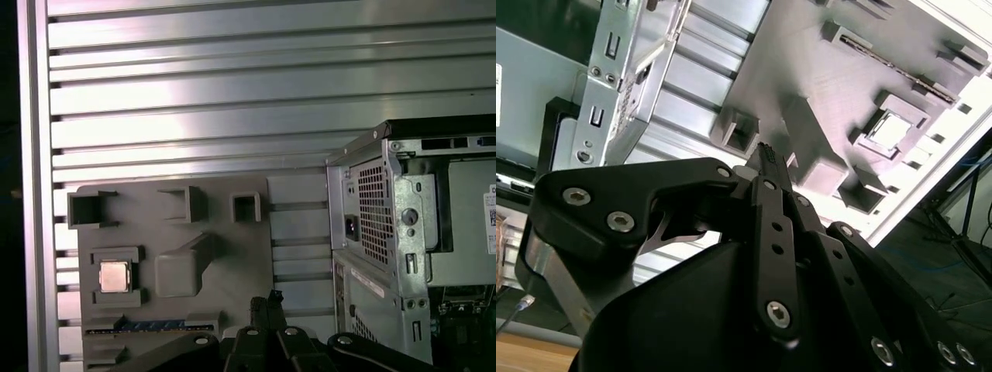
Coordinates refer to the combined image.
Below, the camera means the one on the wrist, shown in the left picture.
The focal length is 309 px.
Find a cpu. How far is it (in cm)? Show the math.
Pixel: (115, 276)
Opposite edges: (115, 260), (115, 292)
Span in the image = 292 - 260 = 32 px
Physical span ≈ 3.5 cm
Depth = focal length × physical span / span in the image = 309 × 3.5 / 32 = 33.8 cm
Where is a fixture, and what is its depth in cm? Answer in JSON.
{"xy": [233, 256], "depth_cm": 34.4}
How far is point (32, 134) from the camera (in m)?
0.36
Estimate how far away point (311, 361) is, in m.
0.09
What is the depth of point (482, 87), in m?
0.35
